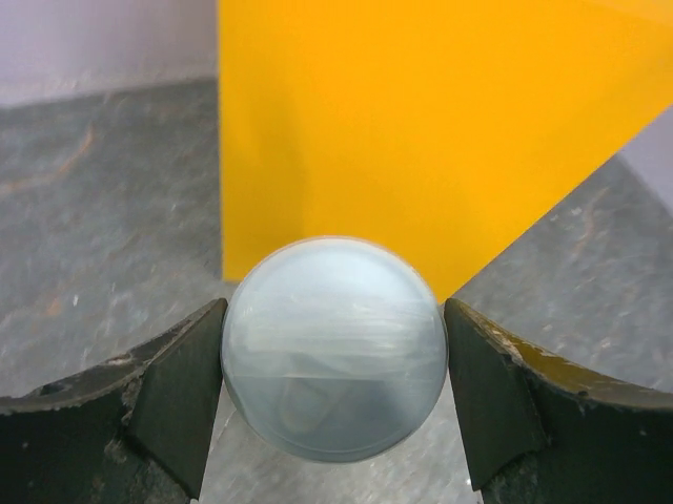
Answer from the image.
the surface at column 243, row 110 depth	230 mm.
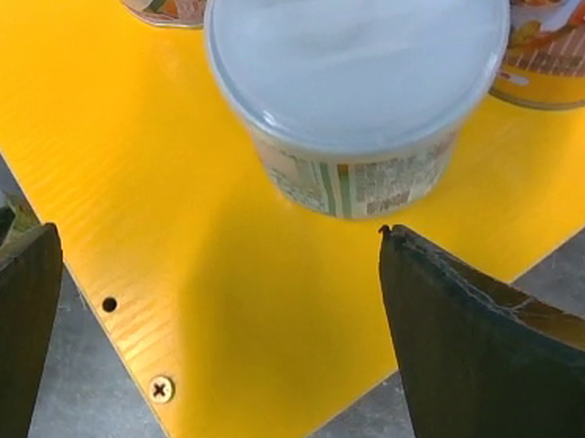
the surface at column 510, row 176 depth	195 mm.
